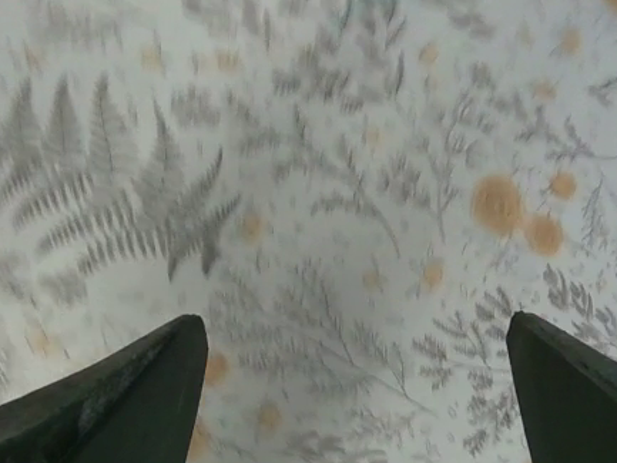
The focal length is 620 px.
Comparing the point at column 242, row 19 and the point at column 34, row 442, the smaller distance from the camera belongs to the point at column 34, row 442.
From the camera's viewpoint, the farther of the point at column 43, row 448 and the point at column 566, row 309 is the point at column 566, row 309.
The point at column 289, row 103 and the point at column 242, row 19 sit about 5.5 cm from each other.
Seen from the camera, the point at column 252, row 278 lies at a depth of 35.2 cm.
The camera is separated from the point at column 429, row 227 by 38.4 cm.
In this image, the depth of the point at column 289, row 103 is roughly 37.0 cm.
